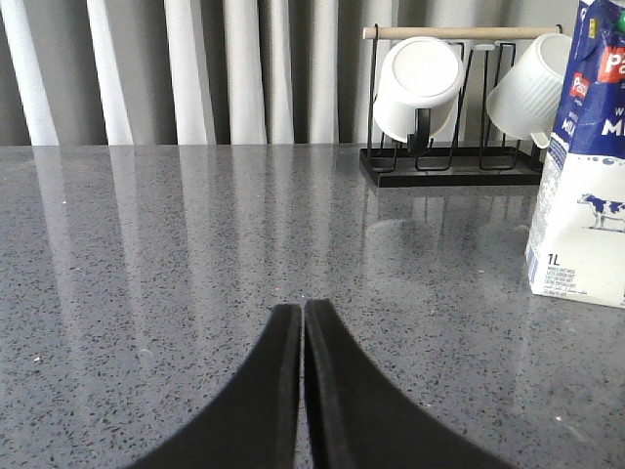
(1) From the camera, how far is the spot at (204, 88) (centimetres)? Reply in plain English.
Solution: Close to 74.5 cm.
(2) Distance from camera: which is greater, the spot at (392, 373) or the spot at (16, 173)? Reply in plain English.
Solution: The spot at (16, 173).
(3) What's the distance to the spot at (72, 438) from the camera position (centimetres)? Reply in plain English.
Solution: Roughly 23.8 cm.
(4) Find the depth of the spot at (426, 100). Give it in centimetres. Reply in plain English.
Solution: That's 50.1 cm.
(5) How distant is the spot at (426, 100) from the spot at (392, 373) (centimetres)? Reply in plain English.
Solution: I'd say 31.4 cm.
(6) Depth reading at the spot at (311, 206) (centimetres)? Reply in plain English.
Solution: Its depth is about 52.1 cm.
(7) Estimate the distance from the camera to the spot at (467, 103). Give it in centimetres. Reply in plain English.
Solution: 72.9 cm, roughly.
